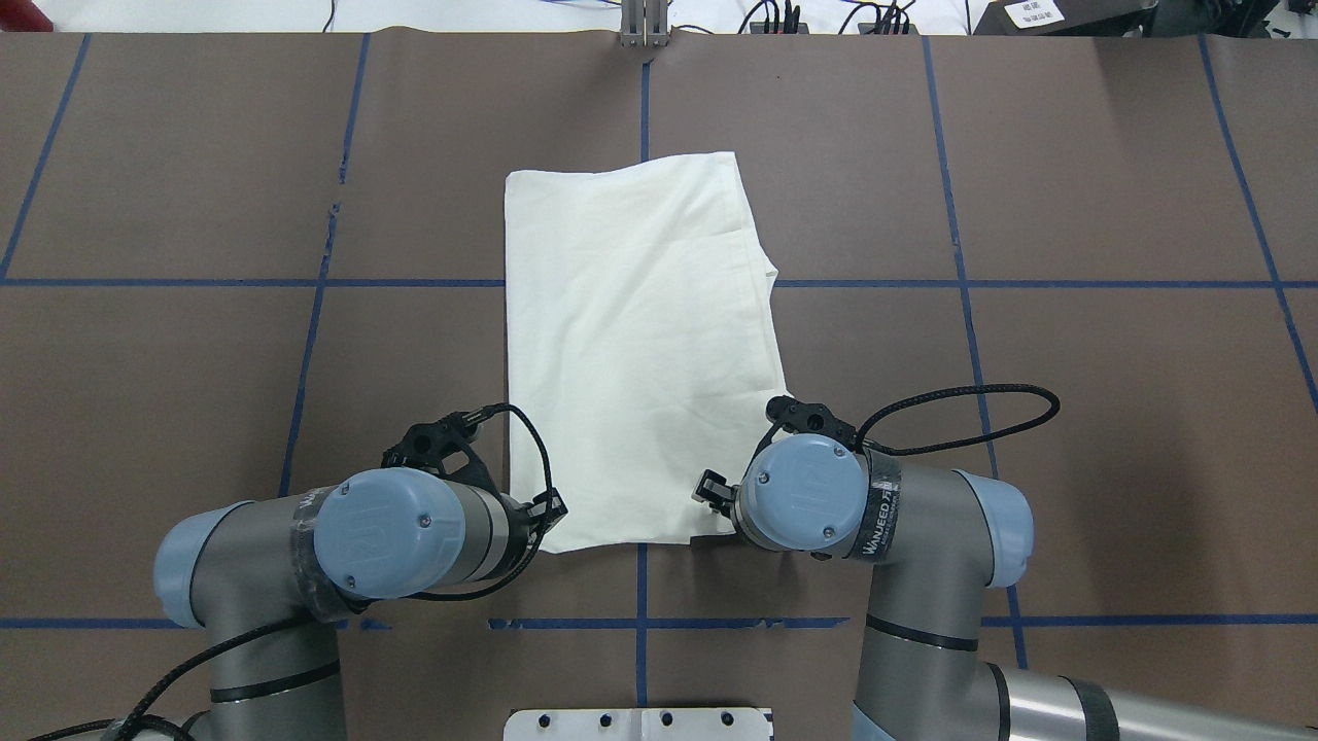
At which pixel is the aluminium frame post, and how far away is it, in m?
(644, 24), 0.993 m
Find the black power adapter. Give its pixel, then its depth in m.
(995, 18), 1.131 m
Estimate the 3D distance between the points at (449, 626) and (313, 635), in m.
0.319
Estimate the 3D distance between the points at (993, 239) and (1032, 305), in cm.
10.1
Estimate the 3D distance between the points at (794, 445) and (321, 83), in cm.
89.4
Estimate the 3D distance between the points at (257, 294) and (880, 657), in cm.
81.7
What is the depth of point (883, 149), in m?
0.977
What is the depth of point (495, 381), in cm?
85.3
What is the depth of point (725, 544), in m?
0.789
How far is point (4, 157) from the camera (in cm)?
94.6
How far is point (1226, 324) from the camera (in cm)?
89.4
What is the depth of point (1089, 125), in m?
0.994
